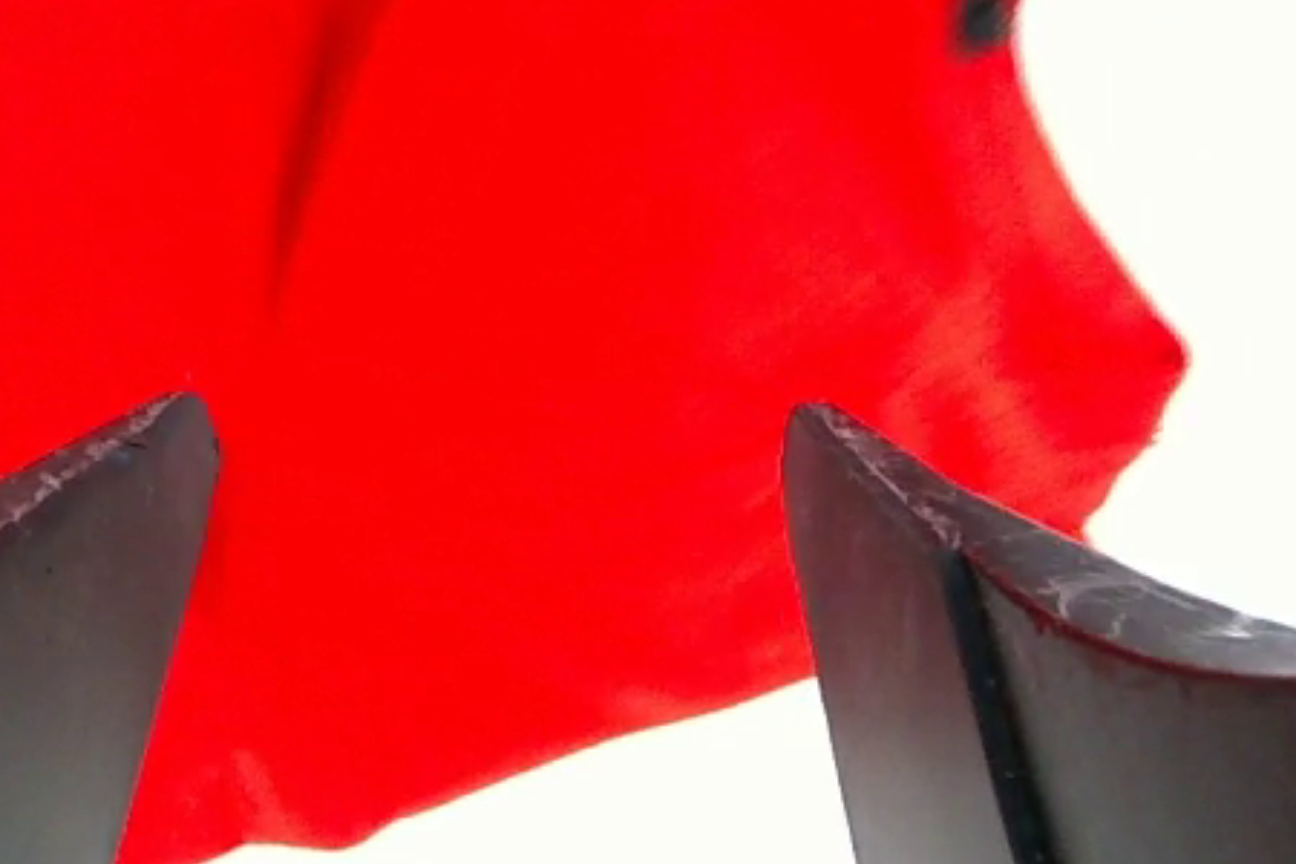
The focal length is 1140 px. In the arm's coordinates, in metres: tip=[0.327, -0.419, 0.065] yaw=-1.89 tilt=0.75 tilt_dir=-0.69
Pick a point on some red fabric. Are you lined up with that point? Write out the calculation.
Red fabric: pixel (375, 21)
Spot straight below the gripper: (414, 344)
Offset right in the picture ≈ -0.006 m
Offset up in the picture ≈ 0.053 m
Picture right, in the arm's axes = (cos(yaw), sin(yaw)) = (cos(-1.89), sin(-1.89)) = (-0.314, -0.949)
Picture up, in the arm's axes = (-sin(yaw), cos(yaw)) = (0.949, -0.314)
Move = offset right * picture right + offset up * picture up = -0.006 * (-0.314, -0.949) + 0.053 * (0.949, -0.314) = (0.052, -0.011) m
Target = tip + move = (0.327, -0.419) + (0.052, -0.011) = (0.379, -0.430) m
Length of the move = sqrt(0.052^2 + (-0.011)^2) = 0.053 m
Lined up (within 0.02 m)? 0.053 >= 0.02, so no
